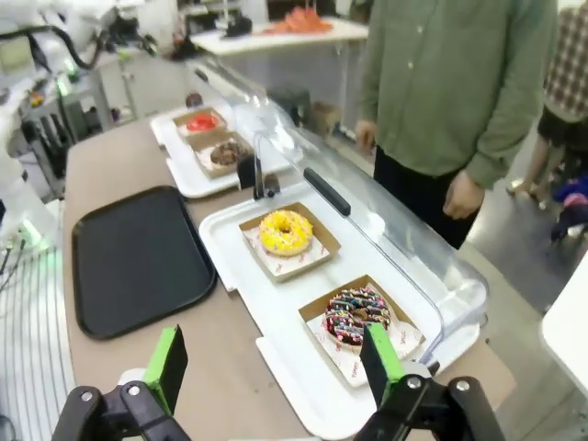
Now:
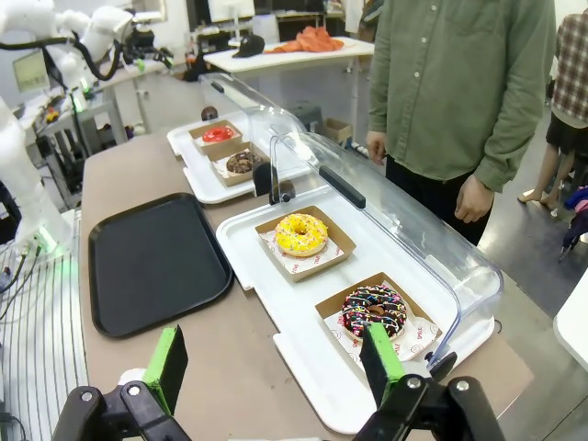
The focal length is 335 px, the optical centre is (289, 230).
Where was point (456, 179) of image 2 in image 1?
[446, 175]
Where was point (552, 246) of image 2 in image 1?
[540, 239]
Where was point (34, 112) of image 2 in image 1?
[19, 96]
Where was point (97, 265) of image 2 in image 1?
[80, 263]
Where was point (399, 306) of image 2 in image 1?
[382, 311]
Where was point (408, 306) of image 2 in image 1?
[392, 310]
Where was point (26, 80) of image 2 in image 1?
[11, 63]
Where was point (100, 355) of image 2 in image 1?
[86, 356]
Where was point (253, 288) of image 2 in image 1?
[236, 290]
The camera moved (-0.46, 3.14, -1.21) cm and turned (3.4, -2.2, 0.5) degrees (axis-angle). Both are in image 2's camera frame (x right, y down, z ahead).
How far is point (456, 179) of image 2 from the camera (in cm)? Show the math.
Same point in image 1: (446, 175)
Lens distortion: too large to triangulate
Depth ≈ 65.5 cm
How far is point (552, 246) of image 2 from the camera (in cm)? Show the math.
Same point in image 1: (540, 239)
Lens distortion: too large to triangulate
Depth ≈ 151.4 cm
